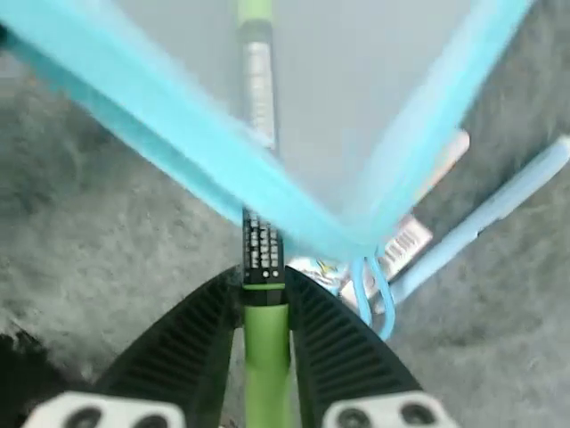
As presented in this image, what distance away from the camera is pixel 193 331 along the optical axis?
0.328 ft

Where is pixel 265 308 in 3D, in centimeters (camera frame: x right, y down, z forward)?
(-0.8, 2.8, 11.7)

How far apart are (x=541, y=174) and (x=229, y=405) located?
0.241m

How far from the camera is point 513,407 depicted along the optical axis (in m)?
0.283

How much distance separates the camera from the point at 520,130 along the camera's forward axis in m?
0.208

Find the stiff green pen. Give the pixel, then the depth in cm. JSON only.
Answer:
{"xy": [265, 356], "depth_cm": 11.9}

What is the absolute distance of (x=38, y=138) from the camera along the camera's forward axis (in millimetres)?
206

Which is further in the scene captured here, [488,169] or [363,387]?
[488,169]

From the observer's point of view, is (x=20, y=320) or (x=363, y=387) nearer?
(x=363, y=387)

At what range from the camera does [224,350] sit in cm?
10.3

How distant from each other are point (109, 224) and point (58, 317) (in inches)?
3.01

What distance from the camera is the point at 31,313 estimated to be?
248 millimetres

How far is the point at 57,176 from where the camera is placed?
0.214m

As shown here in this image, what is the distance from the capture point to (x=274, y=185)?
0.113 m

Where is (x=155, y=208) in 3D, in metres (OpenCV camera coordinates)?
(-0.076, -0.003, 0.222)

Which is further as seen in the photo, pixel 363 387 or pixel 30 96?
pixel 30 96

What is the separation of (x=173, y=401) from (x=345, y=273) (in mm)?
155
